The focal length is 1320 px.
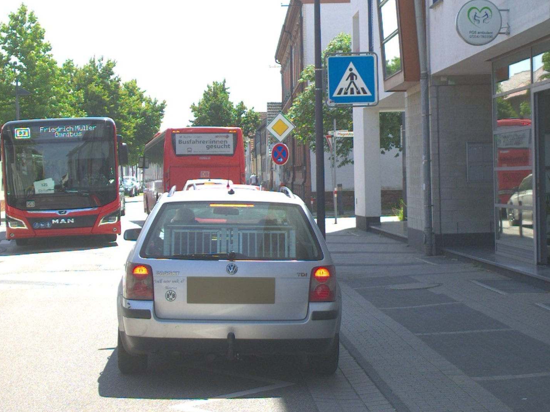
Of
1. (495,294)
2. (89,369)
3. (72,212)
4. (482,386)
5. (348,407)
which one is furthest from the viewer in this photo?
(72,212)

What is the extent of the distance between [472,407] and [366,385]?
137cm

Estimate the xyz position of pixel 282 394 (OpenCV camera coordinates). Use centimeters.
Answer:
(6, 134, 944)

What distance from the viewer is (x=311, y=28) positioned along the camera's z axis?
61186 mm

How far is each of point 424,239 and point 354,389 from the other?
16537mm

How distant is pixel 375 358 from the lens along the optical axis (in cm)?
1125

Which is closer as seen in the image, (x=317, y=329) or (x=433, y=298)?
(x=317, y=329)

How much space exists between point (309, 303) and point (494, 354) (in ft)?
7.38

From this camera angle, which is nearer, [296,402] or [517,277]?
[296,402]

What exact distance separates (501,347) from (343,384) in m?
2.11

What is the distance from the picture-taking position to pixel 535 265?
59.6 ft

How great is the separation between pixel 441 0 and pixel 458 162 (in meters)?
2.87

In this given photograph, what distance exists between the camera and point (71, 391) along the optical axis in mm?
9566

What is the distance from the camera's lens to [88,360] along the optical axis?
11.2 metres

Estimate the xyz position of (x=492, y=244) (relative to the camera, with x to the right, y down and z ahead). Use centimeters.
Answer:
(385, 67, 2333)

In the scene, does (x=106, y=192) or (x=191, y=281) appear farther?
(x=106, y=192)

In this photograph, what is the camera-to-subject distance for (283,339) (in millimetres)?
9370

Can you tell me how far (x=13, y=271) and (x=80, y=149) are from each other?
7688 millimetres

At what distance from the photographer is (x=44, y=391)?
957cm

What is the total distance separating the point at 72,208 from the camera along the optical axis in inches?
1150

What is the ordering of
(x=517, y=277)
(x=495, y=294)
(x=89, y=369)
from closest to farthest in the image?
(x=89, y=369), (x=495, y=294), (x=517, y=277)

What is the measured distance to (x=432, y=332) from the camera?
12.7 m

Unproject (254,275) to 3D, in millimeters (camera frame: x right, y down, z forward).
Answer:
(-144, 496, 9417)
